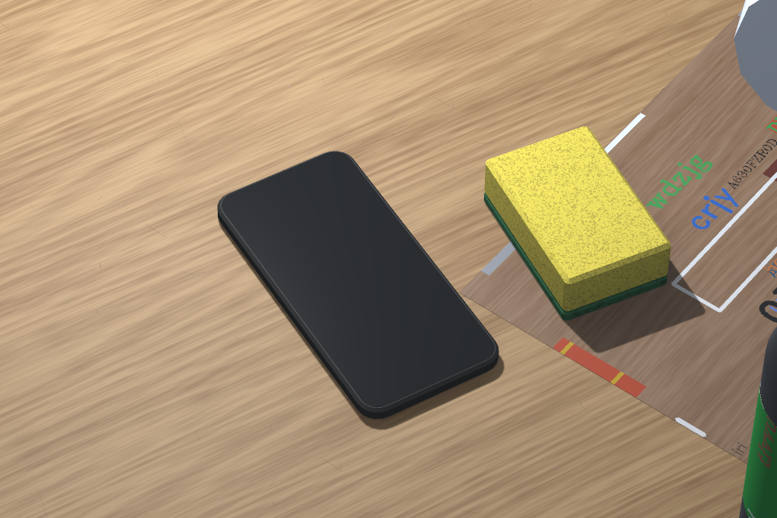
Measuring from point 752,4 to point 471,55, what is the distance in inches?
8.01

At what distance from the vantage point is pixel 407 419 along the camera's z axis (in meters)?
1.483

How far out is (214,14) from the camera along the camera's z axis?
1657mm

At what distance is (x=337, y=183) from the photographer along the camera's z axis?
1.569 metres

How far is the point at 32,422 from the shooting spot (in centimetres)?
148.0

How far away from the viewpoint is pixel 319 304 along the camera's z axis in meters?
1.518

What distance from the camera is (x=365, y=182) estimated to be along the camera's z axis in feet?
5.149

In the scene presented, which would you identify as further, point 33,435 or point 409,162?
point 409,162

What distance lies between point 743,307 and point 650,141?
11.5cm

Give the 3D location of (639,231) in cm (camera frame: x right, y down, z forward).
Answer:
(12.0, -1.3, 152.1)

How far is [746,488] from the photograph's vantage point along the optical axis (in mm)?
1394

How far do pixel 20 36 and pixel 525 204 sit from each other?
0.966 ft

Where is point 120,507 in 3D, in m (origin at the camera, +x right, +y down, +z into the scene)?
(-0.122, 0.114, 1.449)

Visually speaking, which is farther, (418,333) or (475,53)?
(475,53)

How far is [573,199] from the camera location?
5.033 ft

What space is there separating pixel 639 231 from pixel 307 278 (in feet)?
0.530

